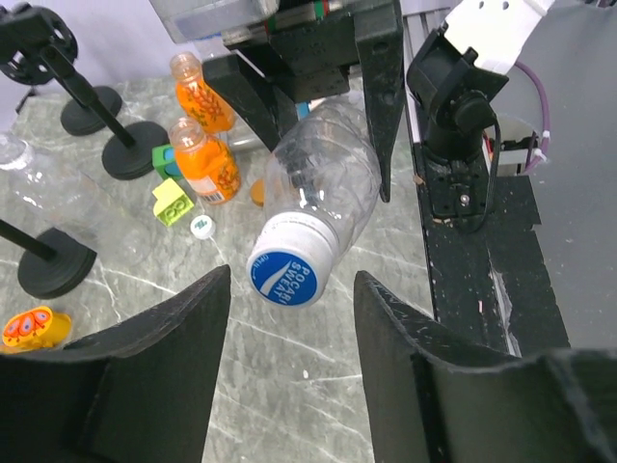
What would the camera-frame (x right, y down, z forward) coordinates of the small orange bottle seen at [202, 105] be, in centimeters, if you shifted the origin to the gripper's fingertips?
(-13.9, -19.6, 37.5)

